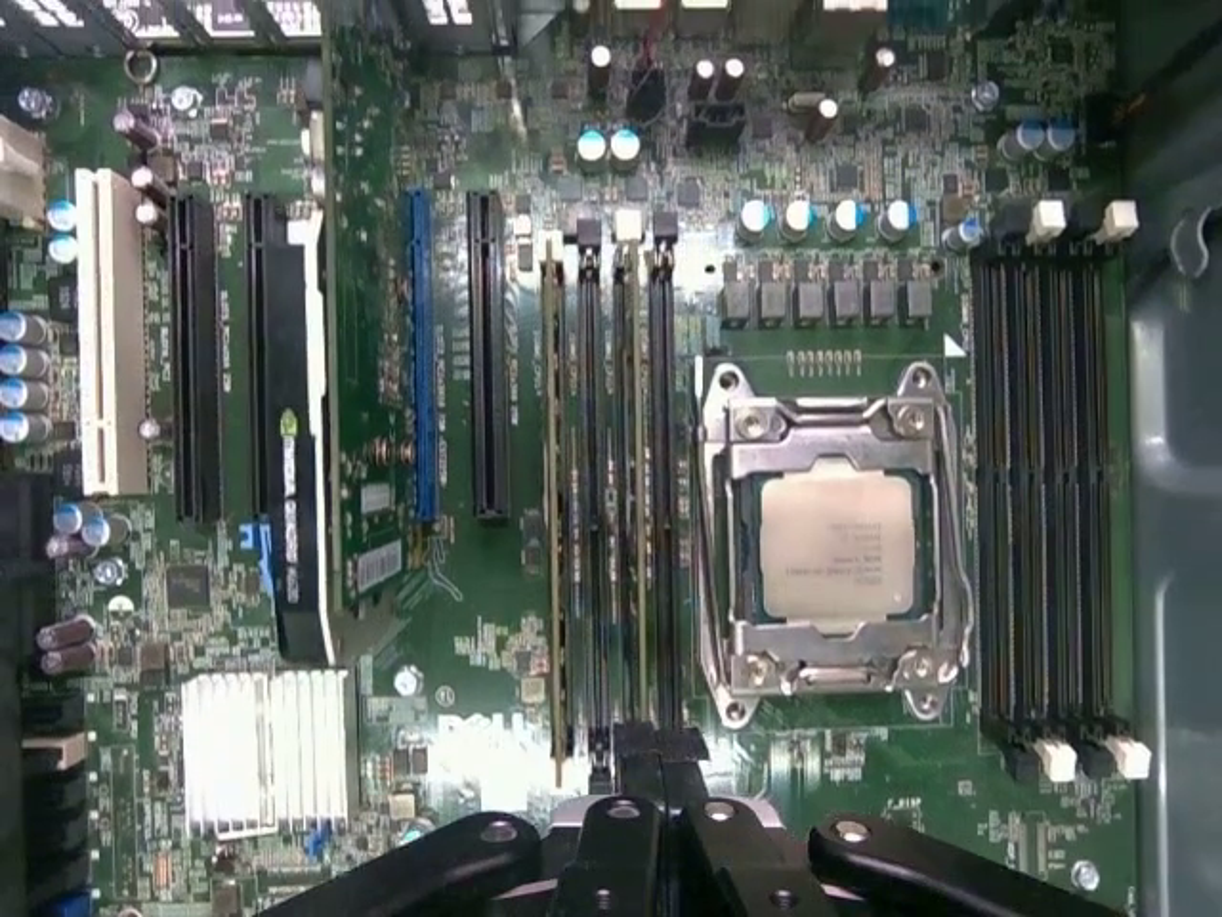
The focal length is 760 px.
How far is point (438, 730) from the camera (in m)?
0.21
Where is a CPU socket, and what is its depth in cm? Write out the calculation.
Position in the image: (833, 591)
Opposite edges: (828, 398), (836, 692)
Span in the image = sqrt((836 - 828)^2 + (692 - 398)^2) = 294 px
Physical span ≈ 8.3 cm
Distance = focal length * physical span / span in the image = 760 * 8.3 / 294 = 21.5 cm
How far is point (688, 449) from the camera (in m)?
0.22
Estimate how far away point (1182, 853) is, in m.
0.21
